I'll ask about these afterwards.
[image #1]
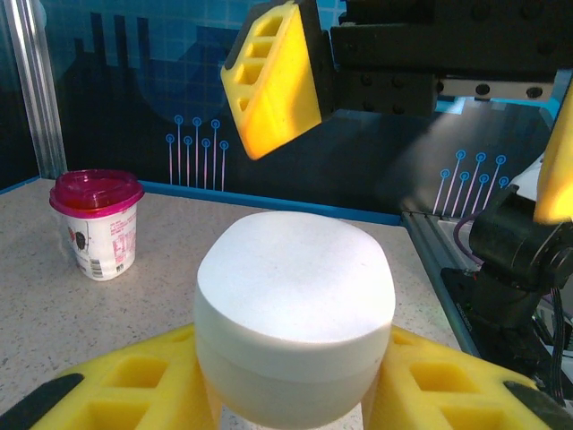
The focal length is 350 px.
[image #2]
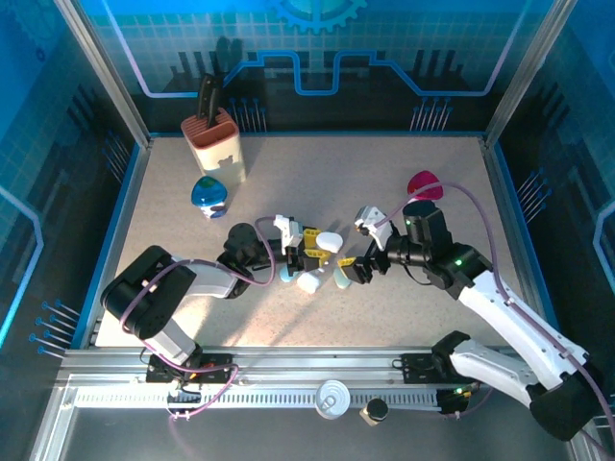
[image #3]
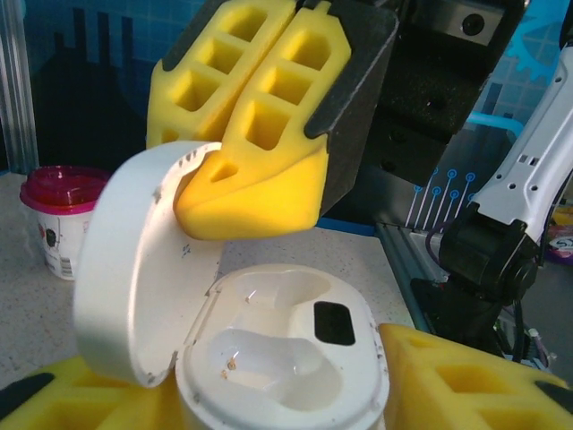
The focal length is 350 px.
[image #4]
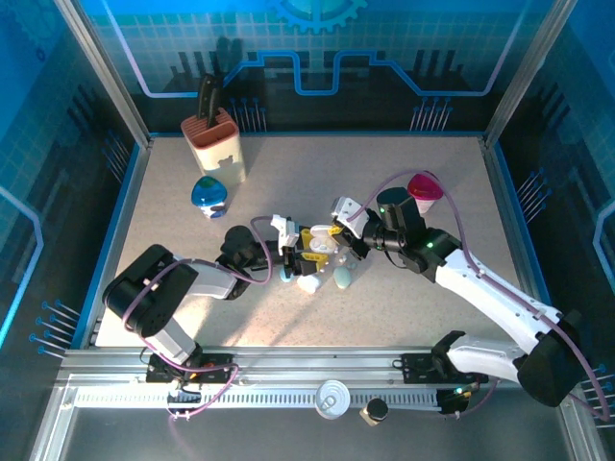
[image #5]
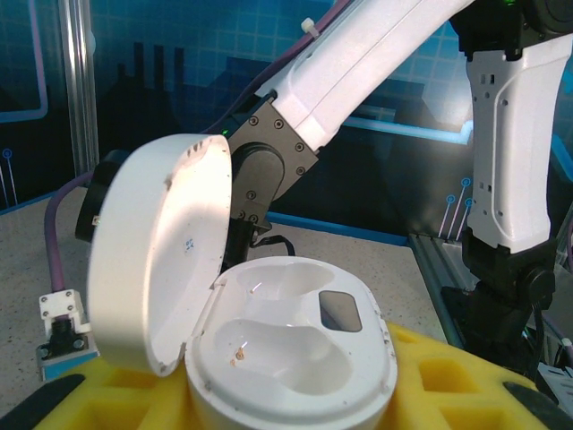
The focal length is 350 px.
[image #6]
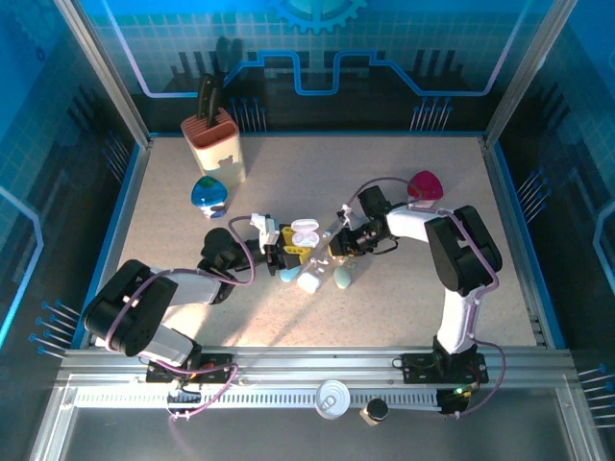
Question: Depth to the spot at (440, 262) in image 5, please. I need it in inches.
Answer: 24.1 inches.

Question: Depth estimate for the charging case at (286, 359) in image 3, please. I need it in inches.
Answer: Depth: 2.4 inches.

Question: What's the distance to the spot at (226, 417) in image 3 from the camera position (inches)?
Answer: Approximately 2.1 inches.

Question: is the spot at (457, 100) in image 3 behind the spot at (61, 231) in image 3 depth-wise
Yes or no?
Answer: No.

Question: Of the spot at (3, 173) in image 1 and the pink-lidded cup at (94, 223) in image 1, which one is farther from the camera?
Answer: The spot at (3, 173) in image 1, it's more distant.

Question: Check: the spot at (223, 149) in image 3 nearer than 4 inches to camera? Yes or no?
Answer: Yes.

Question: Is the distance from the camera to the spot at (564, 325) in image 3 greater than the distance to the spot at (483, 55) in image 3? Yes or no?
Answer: Yes.

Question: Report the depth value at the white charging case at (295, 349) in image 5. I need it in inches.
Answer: That's 2.5 inches.

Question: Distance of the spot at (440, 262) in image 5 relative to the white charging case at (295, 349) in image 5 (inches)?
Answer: Close to 24.2 inches.

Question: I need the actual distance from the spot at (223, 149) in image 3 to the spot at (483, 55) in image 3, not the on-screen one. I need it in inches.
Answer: Around 3.3 inches, point to point.

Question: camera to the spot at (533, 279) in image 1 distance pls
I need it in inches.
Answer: 12.9 inches from the camera.

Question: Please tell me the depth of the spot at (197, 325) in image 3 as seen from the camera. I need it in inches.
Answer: I'd estimate 2.8 inches.

